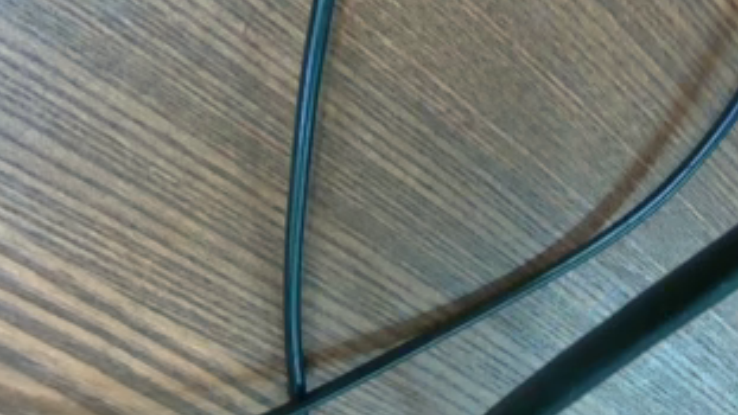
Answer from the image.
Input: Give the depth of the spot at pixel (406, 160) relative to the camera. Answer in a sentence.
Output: I'd say 152 mm.
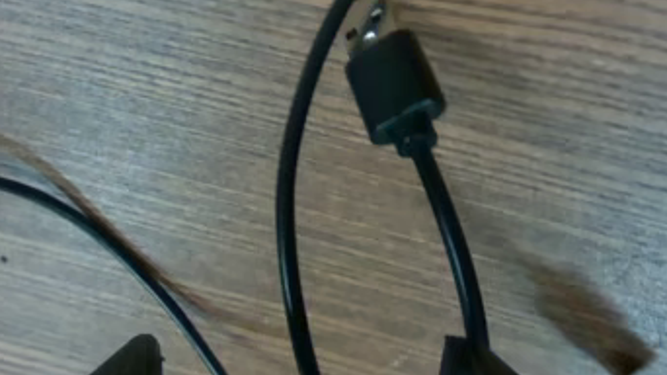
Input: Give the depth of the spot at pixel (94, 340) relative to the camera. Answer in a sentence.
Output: I'd say 194 mm.
